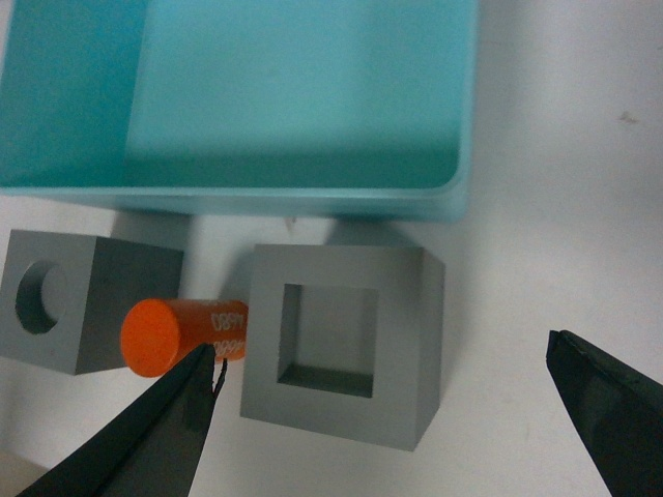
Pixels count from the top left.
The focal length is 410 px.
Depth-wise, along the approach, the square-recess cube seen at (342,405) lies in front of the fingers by five centimetres.
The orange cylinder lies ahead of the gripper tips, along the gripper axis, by ten centimetres.
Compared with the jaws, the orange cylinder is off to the left.
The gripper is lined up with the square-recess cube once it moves zero centimetres to the left and eight centimetres down.
